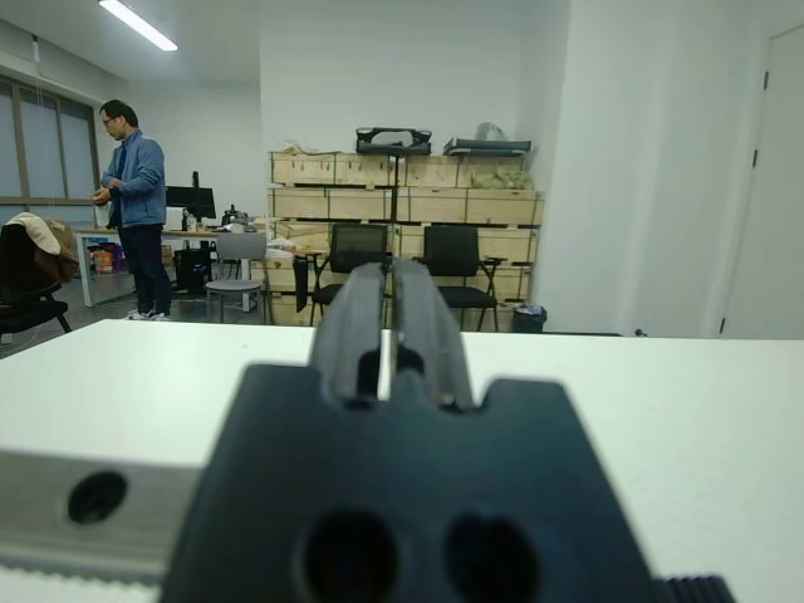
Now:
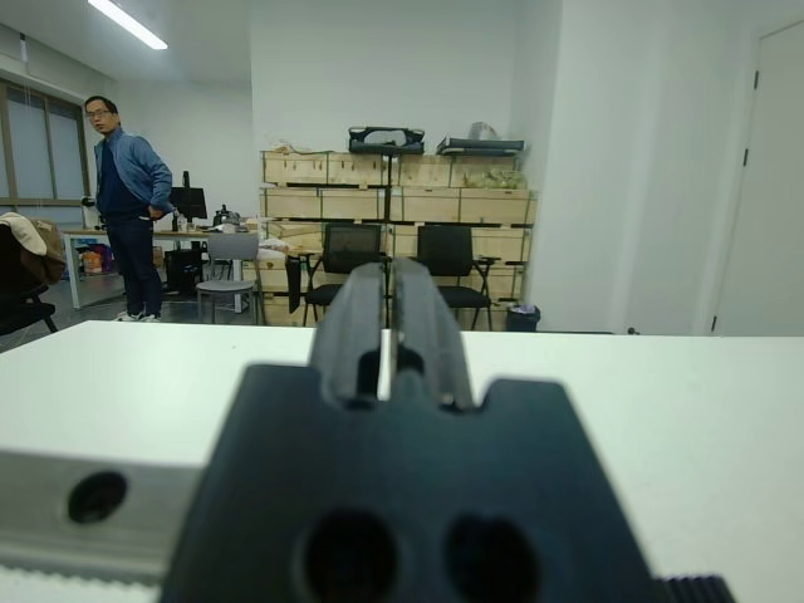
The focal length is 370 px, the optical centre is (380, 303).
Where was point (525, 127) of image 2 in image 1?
[532, 128]
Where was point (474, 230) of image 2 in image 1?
[480, 230]
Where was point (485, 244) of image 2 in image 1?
[492, 244]
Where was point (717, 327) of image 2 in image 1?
[726, 329]
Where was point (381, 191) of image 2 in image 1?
[388, 191]
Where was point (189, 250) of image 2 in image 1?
[198, 249]
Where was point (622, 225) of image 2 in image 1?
[630, 226]
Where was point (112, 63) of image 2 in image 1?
[123, 64]
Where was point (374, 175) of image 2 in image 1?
[381, 175]
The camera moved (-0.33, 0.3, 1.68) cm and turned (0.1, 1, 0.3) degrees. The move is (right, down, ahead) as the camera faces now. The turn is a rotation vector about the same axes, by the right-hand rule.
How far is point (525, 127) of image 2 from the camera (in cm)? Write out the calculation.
In image 1: (532, 128)
Lens distortion: small
With the camera's turn undone = (532, 128) rotated by (-0.1, -1, -0.3) degrees = (523, 129)
Shift in x = 523 - 525 = -2 px, too small to triangulate
Depth by eye ≈ 268.2 cm
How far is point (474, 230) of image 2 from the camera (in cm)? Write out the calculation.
In image 1: (480, 230)
Lens distortion: small
With the camera's turn undone = (480, 230) rotated by (-0.1, -1, -0.3) degrees = (473, 230)
Shift in x = 473 - 474 = -1 px, too small to triangulate
Depth by eye ≈ 263.0 cm
